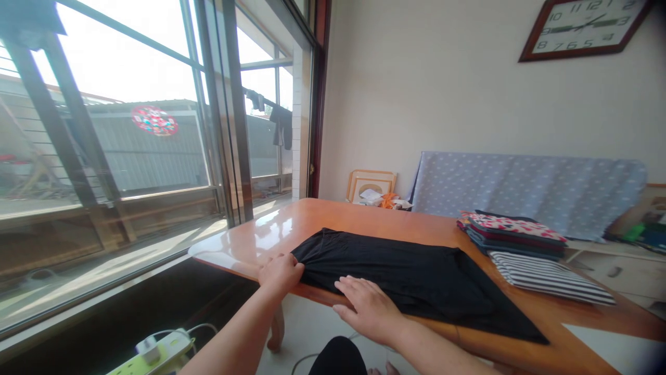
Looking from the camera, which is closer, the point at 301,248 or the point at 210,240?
the point at 301,248

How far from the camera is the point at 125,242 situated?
6.203ft

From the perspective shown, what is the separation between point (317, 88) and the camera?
1.40 meters

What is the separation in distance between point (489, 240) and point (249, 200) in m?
1.11

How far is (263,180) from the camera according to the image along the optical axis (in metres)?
2.16

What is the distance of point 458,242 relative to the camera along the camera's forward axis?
27.69 inches

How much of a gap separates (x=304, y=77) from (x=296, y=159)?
35.41 inches

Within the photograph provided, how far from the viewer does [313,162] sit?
1646 mm

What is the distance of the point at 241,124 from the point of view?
790 millimetres

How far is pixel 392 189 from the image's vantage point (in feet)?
5.70

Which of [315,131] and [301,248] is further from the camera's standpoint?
[315,131]

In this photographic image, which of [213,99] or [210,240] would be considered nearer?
[210,240]

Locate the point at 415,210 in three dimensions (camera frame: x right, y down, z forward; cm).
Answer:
(74.9, 21.5, 152.8)

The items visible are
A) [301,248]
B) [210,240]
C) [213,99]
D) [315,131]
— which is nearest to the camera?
[301,248]

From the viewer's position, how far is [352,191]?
73.14 inches

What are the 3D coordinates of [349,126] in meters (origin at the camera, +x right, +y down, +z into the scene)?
(0.151, -0.883, 1.681)

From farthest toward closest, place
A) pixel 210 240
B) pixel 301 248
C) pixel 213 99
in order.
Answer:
pixel 213 99, pixel 210 240, pixel 301 248

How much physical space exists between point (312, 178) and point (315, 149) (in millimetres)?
378

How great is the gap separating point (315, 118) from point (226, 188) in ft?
3.69

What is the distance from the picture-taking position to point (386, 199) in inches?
63.07

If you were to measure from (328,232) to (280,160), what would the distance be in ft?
10.79

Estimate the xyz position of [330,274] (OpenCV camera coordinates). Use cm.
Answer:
(-1.0, 28.6, 43.4)

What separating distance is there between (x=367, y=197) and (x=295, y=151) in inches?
38.83
